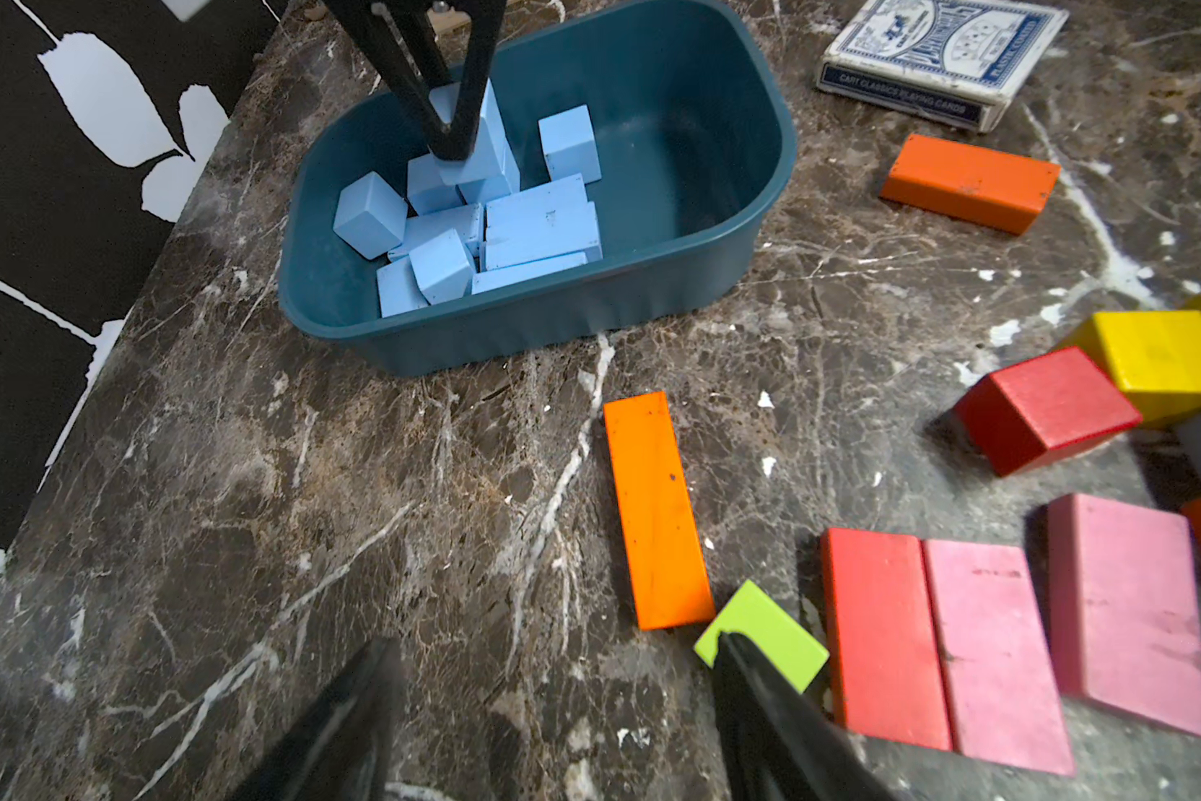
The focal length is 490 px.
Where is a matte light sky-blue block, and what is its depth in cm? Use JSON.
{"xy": [369, 216], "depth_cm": 27.9}
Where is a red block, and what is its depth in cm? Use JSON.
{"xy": [1044, 408], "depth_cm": 16.5}
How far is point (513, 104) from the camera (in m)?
0.300
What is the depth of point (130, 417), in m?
0.326
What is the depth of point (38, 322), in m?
0.345
